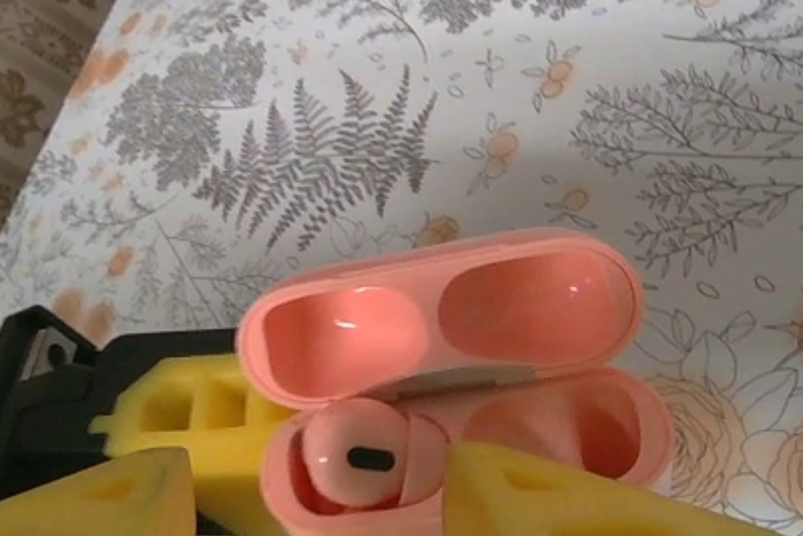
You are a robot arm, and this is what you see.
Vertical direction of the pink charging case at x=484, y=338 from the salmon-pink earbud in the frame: up
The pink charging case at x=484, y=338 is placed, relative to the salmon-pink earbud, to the right in this shot.
